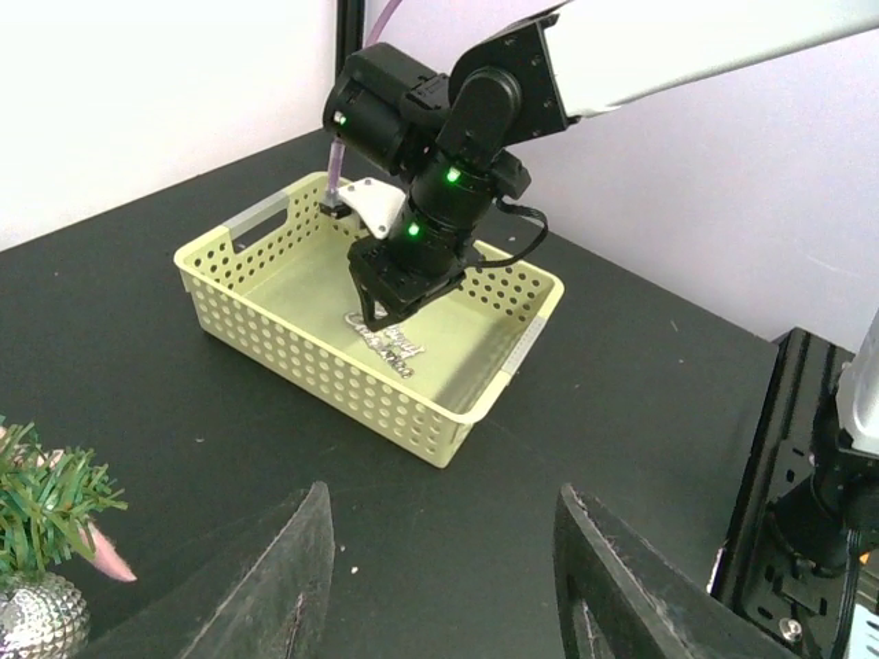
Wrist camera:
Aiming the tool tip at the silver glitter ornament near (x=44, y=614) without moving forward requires 14 cm left and 9 cm down.
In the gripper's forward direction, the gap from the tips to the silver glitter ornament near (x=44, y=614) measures 5 cm.
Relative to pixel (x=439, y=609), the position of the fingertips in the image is higher.
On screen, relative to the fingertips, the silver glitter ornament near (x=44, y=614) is lower.
